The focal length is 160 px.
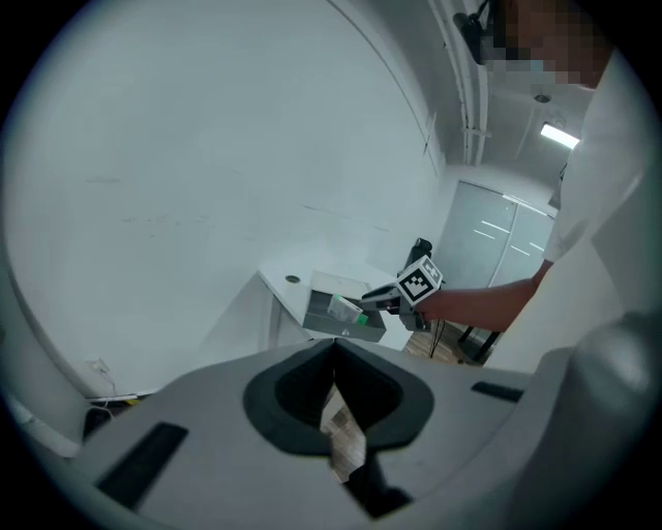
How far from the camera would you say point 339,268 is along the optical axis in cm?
91.5

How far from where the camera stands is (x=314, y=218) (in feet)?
2.352

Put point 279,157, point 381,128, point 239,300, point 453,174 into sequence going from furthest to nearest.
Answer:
point 453,174
point 381,128
point 239,300
point 279,157

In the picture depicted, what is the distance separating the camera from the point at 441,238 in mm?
2018

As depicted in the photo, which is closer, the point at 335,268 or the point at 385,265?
the point at 335,268

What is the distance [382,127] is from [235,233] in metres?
0.987

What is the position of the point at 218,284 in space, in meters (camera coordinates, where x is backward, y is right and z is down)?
(-0.515, -0.427, 0.076)

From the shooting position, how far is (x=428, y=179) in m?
1.500

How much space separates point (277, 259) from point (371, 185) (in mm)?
709

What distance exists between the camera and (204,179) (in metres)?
0.357

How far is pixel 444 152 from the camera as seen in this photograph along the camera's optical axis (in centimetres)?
160.7

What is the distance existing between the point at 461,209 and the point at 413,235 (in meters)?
0.949

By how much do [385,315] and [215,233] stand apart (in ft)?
2.187

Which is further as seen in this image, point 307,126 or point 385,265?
point 385,265

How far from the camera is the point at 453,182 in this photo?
5.911ft

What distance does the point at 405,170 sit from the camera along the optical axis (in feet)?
3.593

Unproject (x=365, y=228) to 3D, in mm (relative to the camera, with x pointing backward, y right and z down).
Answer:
(-1022, 228, -241)

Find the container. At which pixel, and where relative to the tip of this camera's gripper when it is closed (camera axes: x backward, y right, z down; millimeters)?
(341, 324), offset (-273, 18, 101)
